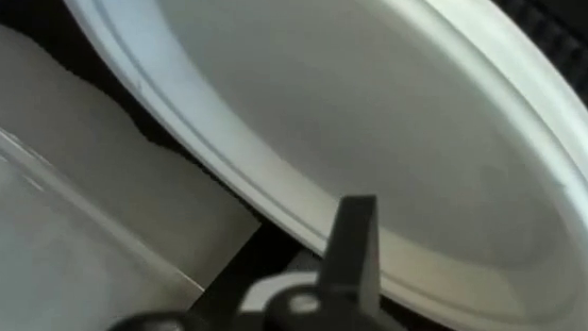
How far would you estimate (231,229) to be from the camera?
0.472 meters

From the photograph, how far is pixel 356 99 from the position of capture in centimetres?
24.3

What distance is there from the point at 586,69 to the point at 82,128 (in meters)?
0.352

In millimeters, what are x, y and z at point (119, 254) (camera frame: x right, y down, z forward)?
(-94, 49, 463)

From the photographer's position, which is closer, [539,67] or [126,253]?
[539,67]

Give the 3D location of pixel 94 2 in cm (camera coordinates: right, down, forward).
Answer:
(-6.6, -5.5, 27.7)

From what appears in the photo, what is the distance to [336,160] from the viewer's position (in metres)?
0.289

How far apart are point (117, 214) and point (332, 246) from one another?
1.149 feet

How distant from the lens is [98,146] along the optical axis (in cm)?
47.8

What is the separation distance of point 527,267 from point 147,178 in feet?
0.904

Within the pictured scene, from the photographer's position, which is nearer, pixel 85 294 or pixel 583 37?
pixel 583 37

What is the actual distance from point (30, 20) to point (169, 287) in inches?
6.41

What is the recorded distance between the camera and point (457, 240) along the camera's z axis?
0.905 feet

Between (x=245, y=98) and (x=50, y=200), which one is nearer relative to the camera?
(x=245, y=98)

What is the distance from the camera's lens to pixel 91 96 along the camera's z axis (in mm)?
484

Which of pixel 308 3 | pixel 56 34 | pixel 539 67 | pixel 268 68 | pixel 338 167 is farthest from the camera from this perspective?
pixel 56 34

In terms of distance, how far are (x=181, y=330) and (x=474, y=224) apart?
164 millimetres

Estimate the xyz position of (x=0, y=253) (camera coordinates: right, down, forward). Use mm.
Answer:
(-153, 46, 458)

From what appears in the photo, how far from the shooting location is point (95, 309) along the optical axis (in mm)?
454

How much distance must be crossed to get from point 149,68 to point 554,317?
17.4 cm

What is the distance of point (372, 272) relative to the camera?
14.1 cm

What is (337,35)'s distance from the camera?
0.220 meters

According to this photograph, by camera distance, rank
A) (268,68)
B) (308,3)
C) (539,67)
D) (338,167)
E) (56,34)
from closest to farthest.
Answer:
(539,67) → (308,3) → (268,68) → (338,167) → (56,34)
